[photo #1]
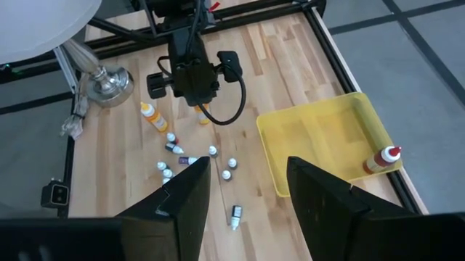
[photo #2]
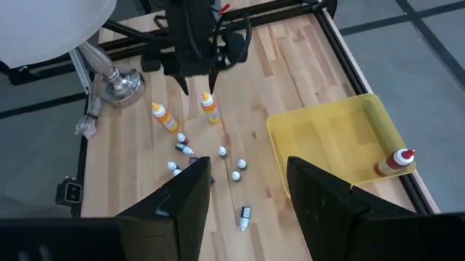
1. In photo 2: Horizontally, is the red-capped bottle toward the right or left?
right
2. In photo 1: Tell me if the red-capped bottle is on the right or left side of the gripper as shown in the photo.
right
